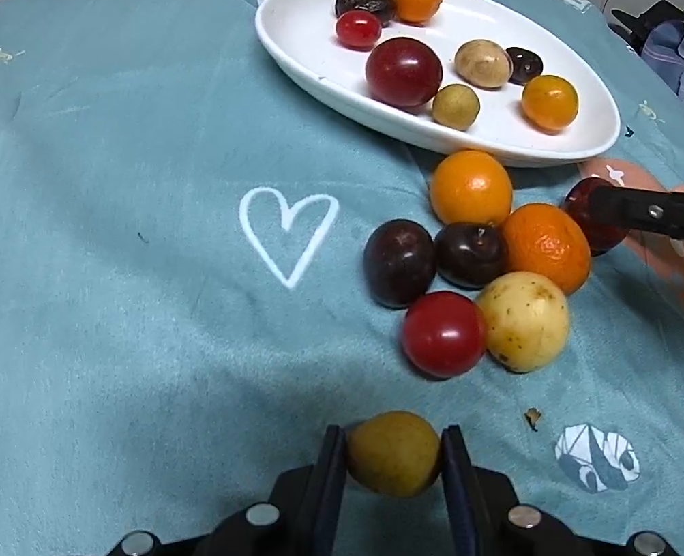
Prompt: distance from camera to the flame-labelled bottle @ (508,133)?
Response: flame-labelled bottle not found

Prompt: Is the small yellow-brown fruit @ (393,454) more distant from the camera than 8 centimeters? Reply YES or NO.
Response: YES

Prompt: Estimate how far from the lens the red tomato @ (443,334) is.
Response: 13.5 centimeters

